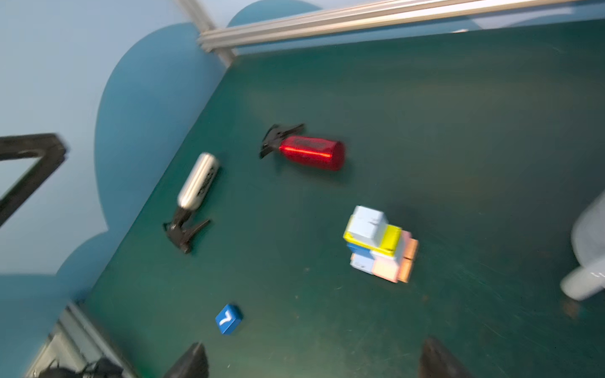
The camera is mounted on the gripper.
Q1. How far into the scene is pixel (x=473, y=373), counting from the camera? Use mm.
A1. 288 mm or so.

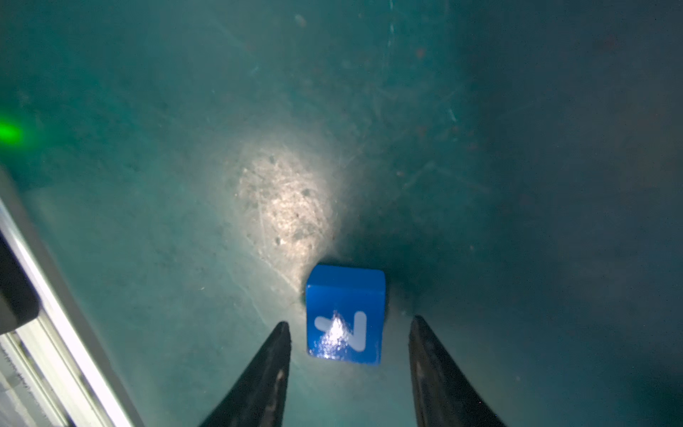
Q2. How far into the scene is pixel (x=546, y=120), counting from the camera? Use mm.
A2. 80 mm or so.

